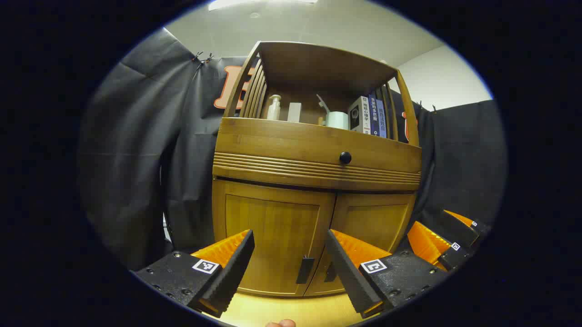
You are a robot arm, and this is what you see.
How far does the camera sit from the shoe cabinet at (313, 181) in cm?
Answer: 27.8
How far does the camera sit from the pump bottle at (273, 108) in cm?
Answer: 51.9
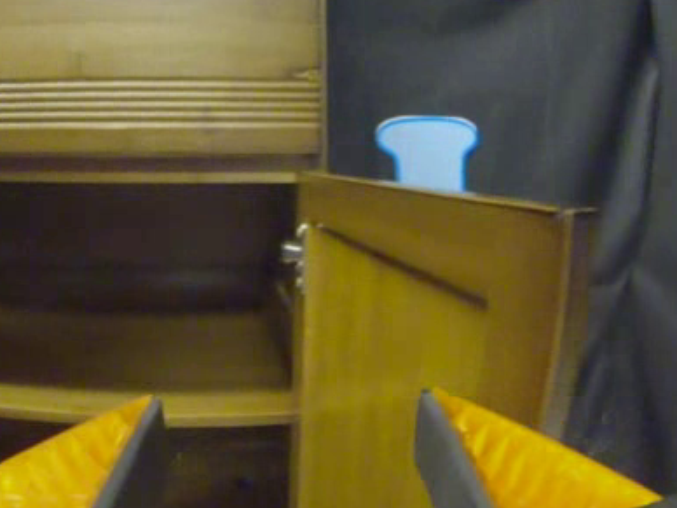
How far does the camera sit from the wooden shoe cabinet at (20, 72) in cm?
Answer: 30.3
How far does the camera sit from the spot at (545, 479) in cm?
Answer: 10.5
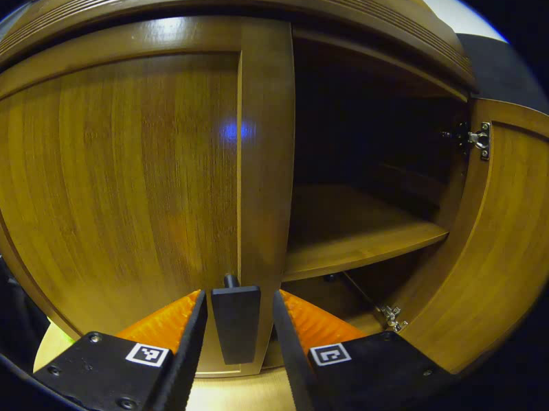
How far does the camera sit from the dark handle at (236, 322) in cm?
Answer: 13.1
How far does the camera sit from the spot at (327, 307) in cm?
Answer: 42.0
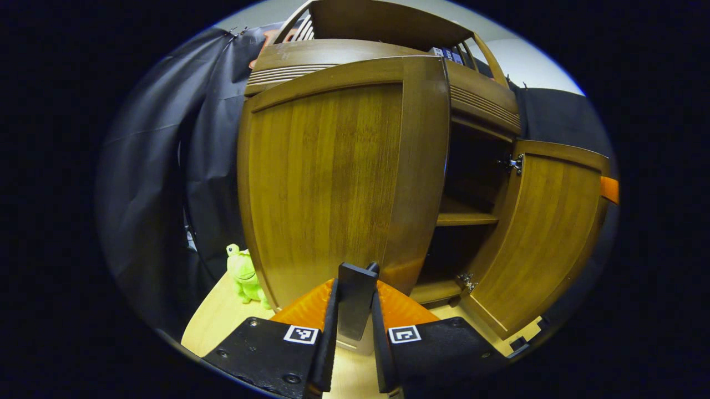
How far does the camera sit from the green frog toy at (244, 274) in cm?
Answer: 35.9
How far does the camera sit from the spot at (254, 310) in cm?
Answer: 36.0
